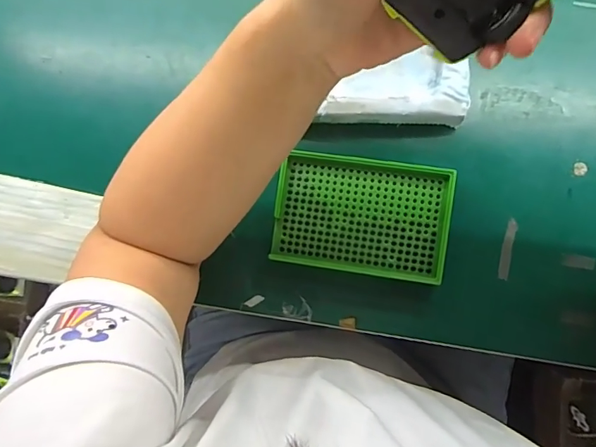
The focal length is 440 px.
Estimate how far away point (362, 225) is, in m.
0.350
